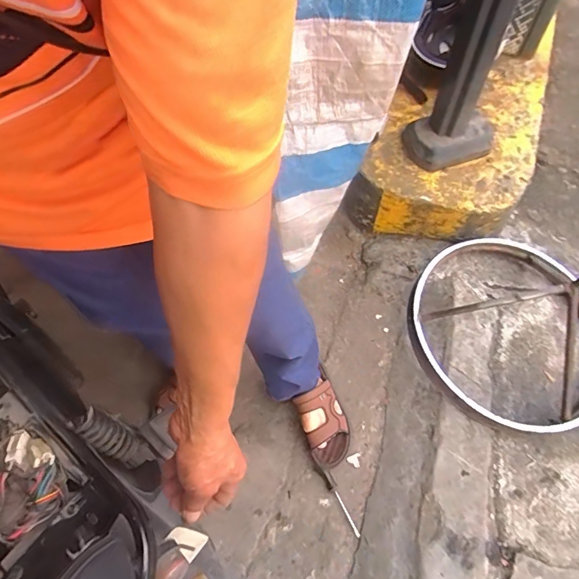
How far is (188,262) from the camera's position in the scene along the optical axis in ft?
0.884

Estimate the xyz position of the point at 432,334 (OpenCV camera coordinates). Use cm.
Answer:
(35.0, 11.0, 102.8)

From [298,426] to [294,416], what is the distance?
0.077ft

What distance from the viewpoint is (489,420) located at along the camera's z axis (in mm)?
891

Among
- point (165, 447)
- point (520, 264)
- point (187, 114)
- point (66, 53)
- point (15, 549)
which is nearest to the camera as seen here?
point (187, 114)

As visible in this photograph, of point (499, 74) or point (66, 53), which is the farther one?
point (499, 74)

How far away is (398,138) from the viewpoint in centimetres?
110.3

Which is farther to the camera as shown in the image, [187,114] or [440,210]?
[440,210]

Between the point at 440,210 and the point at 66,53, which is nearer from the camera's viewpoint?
the point at 66,53

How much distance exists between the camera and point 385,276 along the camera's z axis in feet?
3.680

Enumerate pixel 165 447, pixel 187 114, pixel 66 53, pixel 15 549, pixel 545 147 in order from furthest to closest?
1. pixel 545 147
2. pixel 165 447
3. pixel 15 549
4. pixel 66 53
5. pixel 187 114

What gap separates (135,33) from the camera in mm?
172

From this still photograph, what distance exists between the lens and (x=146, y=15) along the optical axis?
0.542 feet

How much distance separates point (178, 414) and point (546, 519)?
0.851 meters

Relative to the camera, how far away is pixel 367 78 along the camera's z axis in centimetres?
57.5

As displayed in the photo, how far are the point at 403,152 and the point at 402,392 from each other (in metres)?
0.609

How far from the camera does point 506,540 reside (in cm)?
82.1

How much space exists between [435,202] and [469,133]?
19.3 centimetres

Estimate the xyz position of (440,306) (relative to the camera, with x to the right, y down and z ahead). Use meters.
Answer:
(0.383, 0.043, 1.067)

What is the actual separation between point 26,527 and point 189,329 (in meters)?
0.311

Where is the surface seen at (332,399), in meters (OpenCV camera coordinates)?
(0.095, 0.243, 0.926)

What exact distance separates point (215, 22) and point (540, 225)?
1.310 meters

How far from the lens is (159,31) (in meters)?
0.170
